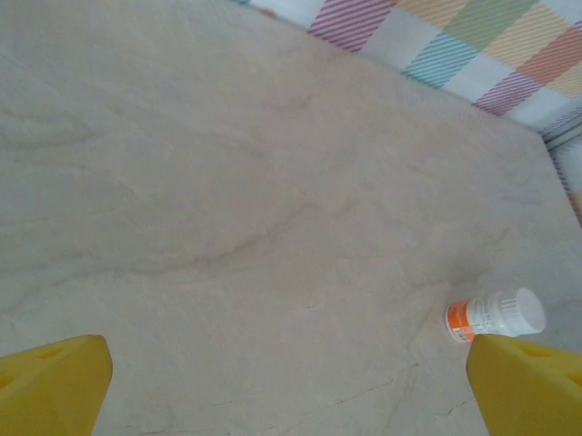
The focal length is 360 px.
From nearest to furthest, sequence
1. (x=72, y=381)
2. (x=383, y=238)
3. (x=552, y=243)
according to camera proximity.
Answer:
1. (x=72, y=381)
2. (x=383, y=238)
3. (x=552, y=243)

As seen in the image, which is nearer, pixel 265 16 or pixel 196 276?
pixel 196 276

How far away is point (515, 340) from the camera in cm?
8.4

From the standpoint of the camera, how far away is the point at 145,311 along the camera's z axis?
0.824 ft

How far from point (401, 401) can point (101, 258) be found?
28.0cm

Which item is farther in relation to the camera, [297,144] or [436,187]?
[436,187]

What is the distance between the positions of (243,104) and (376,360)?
0.285m

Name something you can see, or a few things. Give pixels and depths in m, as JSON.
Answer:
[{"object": "bottle", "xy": [496, 315], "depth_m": 0.335}]

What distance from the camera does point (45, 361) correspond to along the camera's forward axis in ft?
0.242

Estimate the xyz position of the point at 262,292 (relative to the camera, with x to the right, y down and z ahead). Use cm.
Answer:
(-2.0, 6.1, 30.0)

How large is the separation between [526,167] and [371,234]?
437 mm

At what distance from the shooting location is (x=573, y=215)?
2.135 feet

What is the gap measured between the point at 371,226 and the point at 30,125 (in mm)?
322

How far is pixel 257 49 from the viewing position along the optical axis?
42.2 centimetres

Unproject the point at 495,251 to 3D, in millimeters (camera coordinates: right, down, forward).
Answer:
(286, 44, 485)

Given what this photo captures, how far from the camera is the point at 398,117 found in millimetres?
505

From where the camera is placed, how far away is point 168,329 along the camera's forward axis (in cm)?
25.4

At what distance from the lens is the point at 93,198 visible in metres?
0.266
